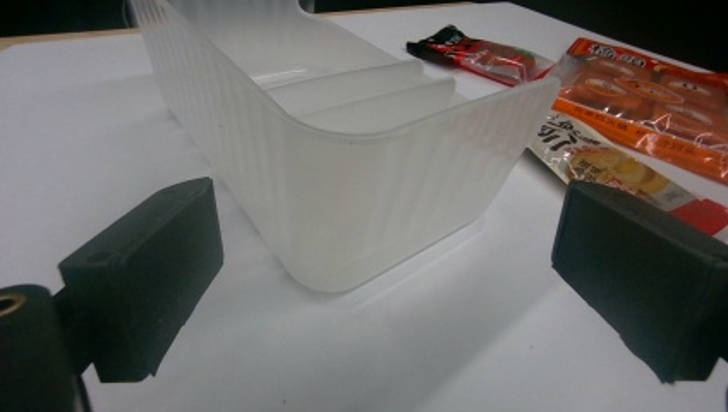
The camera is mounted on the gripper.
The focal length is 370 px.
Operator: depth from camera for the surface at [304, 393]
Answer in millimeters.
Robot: 138 millimeters
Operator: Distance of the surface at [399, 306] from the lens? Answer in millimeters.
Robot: 171 millimeters
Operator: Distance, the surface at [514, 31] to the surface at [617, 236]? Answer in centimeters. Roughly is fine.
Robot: 56 centimeters
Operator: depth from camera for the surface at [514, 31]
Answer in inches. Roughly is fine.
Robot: 21 inches
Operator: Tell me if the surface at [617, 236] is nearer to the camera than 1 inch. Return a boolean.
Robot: false
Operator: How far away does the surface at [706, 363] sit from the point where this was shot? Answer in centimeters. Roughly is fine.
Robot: 6 centimeters
